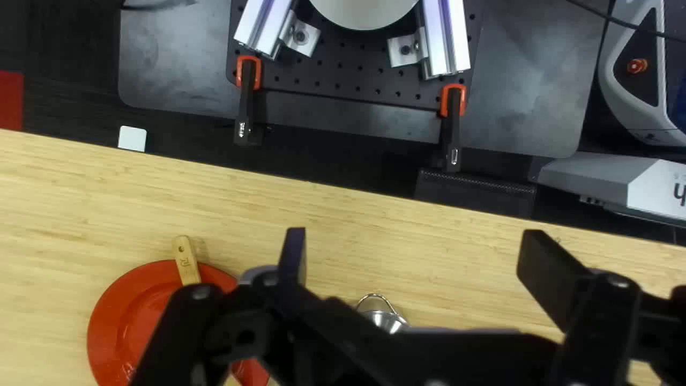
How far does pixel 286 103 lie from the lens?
519 mm

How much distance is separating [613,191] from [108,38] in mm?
1714

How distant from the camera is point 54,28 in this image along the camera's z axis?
138.1 cm

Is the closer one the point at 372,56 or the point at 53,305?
the point at 372,56

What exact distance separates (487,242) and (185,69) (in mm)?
479

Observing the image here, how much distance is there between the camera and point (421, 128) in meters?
0.53

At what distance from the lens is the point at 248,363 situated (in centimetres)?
55.9

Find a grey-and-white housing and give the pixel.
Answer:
[601, 179]

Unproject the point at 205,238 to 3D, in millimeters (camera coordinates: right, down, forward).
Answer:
(-189, 61, 541)

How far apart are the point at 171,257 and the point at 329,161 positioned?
94.8cm

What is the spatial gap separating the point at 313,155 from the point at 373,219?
36.87 inches

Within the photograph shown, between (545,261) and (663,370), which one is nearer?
(663,370)

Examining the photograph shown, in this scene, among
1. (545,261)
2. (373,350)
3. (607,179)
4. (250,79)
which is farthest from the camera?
(607,179)

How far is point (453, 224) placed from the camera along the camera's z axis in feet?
1.78

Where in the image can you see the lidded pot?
(385, 319)

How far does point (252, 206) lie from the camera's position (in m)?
0.54

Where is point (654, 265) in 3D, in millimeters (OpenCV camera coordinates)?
(439, 100, 555)

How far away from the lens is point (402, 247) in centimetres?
54.6

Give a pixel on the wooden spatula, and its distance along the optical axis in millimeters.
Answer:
(185, 261), 521 millimeters

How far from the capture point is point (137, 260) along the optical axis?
1.791 feet
